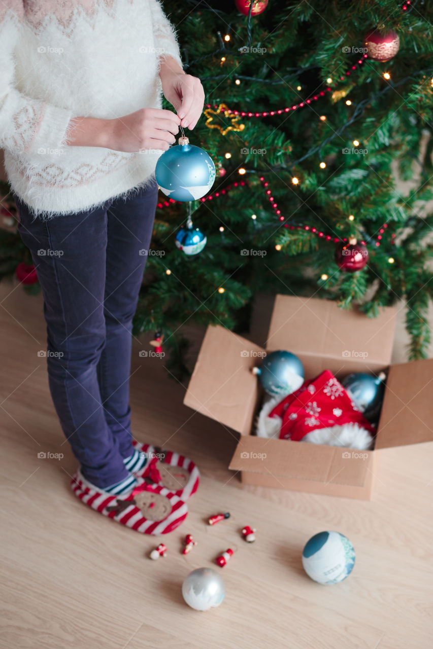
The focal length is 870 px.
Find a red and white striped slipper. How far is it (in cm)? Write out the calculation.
Position in the image: (134, 505)
Endpoints: (72, 490), (185, 517)
Span in the image = sqrt((185 - 72)^2 + (517 - 490)^2) = 116 px
Physical span: about 24.3 cm
Depth = focal length * physical span / span in the image = 870 * 24.3 / 116 = 182.2 cm
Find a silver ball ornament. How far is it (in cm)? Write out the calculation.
Position in the image: (203, 589)
Endpoints: (182, 595), (224, 584)
Span in the image = sqrt((224 - 182)^2 + (595 - 584)^2) = 43 px
Physical span: about 8.0 cm
Depth = focal length * physical span / span in the image = 870 * 8.0 / 43 = 161.9 cm
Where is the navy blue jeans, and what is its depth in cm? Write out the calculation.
Position in the image: (93, 321)
Endpoints: (93, 210), (98, 484)
Span in the image = sqrt((98 - 93)^2 + (484 - 210)^2) = 274 px
Physical span: about 50.3 cm
Depth = focal length * physical span / span in the image = 870 * 50.3 / 274 = 159.7 cm
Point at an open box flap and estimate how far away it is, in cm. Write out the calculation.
Position in the image: (301, 461)
Endpoints: (234, 453), (369, 468)
Span in the image = sqrt((369 - 234)^2 + (468 - 453)^2) = 136 px
Physical span: about 27.5 cm
Depth = focal length * physical span / span in the image = 870 * 27.5 / 136 = 175.9 cm
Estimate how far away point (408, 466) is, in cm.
194.1
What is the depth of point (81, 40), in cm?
130.5
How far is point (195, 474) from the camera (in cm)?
188.6
